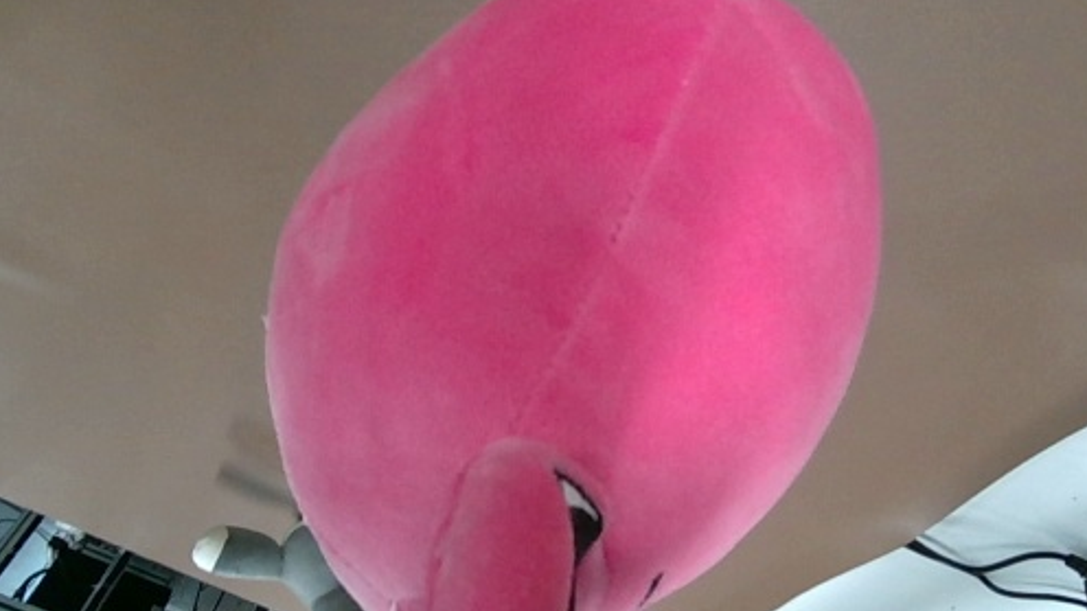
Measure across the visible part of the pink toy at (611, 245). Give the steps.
True span ≈ 14.5 cm
Endpoints: (352, 594), (788, 9)
Apparent span = √((788 − 352)² + (594 − 9)²) = 730 px
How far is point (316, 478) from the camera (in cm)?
14.7
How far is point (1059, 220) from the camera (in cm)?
51.2
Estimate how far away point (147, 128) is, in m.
0.602
